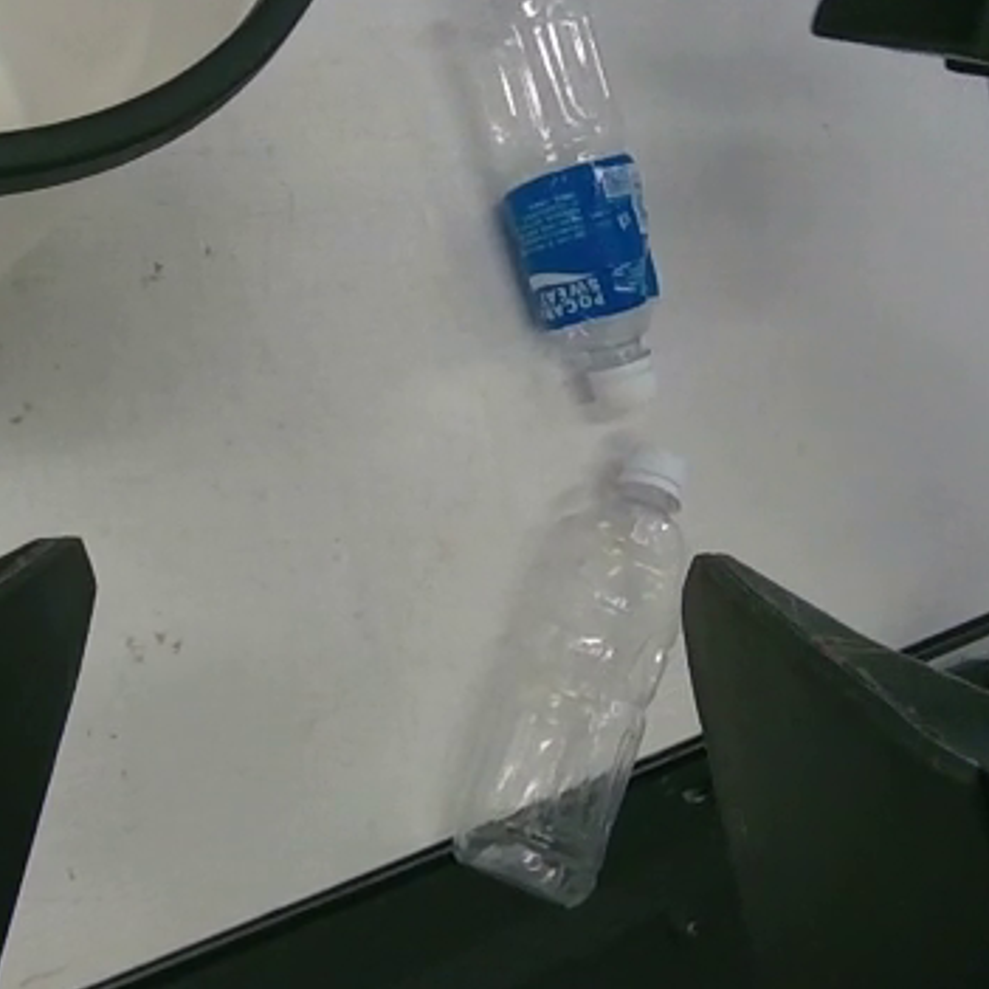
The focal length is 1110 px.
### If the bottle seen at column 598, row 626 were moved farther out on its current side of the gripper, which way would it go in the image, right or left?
right

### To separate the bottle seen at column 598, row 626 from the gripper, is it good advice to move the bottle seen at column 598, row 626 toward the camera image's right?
yes

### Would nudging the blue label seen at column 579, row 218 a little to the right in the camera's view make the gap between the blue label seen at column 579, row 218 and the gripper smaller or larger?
larger

